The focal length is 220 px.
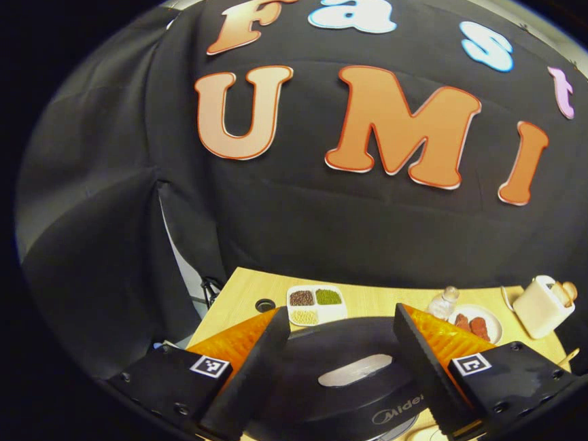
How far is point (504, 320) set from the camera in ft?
1.195

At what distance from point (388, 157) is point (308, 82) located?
281 mm

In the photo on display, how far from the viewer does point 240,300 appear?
0.565 metres

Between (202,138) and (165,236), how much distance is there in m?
0.492

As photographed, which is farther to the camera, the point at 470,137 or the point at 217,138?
the point at 217,138

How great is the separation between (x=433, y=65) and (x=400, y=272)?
0.688m

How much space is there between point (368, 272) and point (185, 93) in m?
0.891

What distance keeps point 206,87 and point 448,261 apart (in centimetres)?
95.5

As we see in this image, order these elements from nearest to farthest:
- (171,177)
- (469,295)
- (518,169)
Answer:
(518,169)
(469,295)
(171,177)

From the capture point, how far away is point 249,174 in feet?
1.939

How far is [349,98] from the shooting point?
402 mm

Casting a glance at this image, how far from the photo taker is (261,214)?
0.647m

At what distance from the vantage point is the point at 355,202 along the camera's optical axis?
1.747 feet

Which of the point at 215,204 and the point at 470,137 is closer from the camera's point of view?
the point at 470,137

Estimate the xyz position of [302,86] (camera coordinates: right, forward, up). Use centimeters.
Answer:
(0.1, 41.8, 35.2)

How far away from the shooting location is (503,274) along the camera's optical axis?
501 mm

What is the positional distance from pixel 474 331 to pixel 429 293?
215mm

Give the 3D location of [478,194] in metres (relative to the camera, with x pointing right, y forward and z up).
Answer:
(0.487, 0.424, 0.082)

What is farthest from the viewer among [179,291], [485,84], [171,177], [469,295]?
[179,291]

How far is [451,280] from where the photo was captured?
578 millimetres

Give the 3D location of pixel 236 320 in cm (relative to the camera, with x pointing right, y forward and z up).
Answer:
(-16.0, 49.5, -28.7)

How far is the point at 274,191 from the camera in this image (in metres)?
0.591
